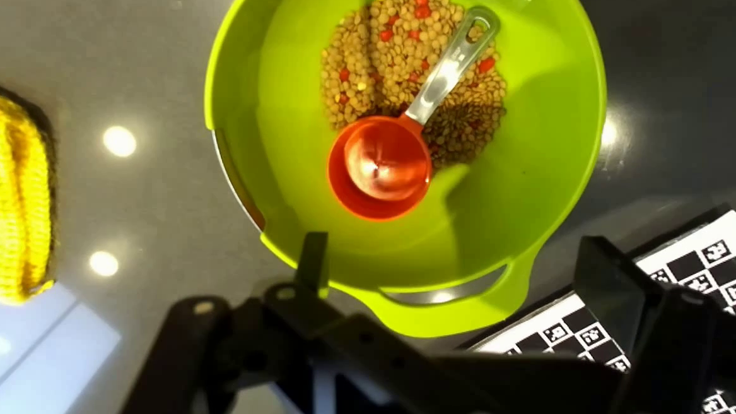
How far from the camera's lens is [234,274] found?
0.371 metres

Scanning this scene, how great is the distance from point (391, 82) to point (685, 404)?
0.779 feet

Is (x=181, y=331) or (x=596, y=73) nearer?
(x=181, y=331)

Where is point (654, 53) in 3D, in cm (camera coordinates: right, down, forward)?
(17.3, -9.3, 27.8)

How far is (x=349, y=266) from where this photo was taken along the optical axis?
27.4 cm

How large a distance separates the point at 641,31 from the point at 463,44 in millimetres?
114

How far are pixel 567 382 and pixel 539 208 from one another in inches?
6.57

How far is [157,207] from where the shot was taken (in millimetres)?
350

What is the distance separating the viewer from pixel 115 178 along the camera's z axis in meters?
0.341

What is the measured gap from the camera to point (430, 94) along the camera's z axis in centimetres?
25.4

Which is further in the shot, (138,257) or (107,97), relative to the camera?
(138,257)

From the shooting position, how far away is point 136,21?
29.2cm

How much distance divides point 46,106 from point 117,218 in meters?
0.092

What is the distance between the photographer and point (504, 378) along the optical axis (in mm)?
90

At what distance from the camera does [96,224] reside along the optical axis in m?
0.360

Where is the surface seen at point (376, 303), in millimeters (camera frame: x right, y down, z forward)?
(5, 55, 265)

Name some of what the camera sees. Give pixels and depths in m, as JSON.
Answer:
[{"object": "measuring cup", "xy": [378, 165], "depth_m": 0.271}, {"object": "yellow cloth", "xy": [6, 190], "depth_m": 0.329}, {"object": "green bowl", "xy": [533, 184], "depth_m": 0.256}, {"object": "dark counter", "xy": [173, 70], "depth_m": 0.304}]
